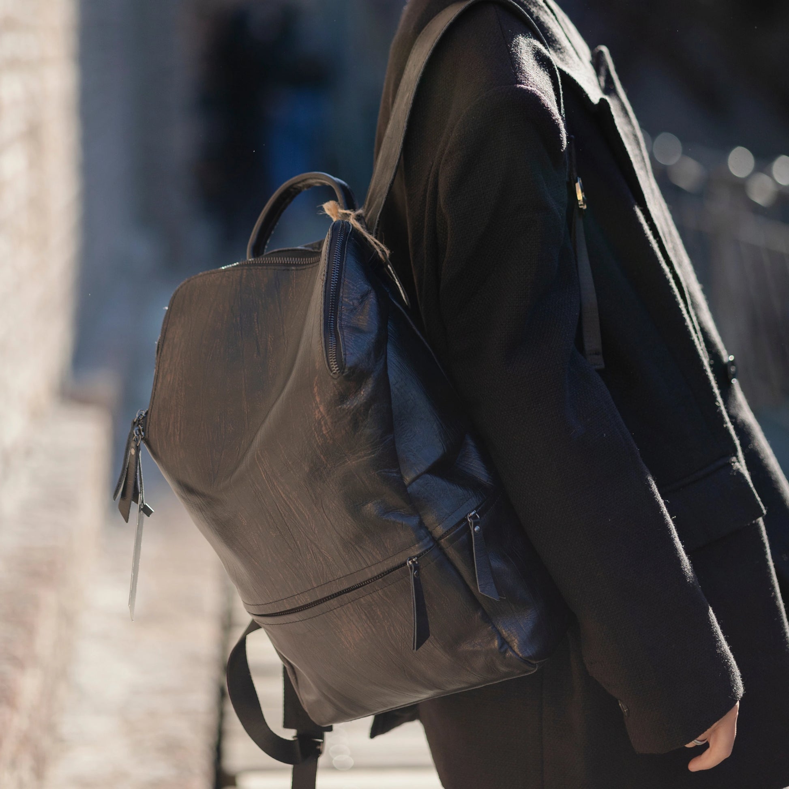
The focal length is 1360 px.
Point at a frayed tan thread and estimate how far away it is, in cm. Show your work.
Location: (356, 225)
Endpoints: (328, 201), (388, 254)
Span in pixels = sqrt((388 - 328)^2 + (254 - 201)^2) = 80 px
Actual span ≈ 6.9 cm
Distance from the camera = focal length * actual span / span in pixels = 1360 * 6.9 / 80 = 117.3 cm
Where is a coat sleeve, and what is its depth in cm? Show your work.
Location: (567, 421)
Endpoints: (463, 114), (676, 743)
Span in pixels = sqrt((676 - 463)^2 + (743 - 114)^2) = 664 px
Actual span ≈ 54.4 cm
Distance from the camera = focal length * actual span / span in pixels = 1360 * 54.4 / 664 = 111.4 cm
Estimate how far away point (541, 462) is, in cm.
111.7
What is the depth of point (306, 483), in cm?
110.7
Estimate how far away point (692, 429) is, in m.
1.188
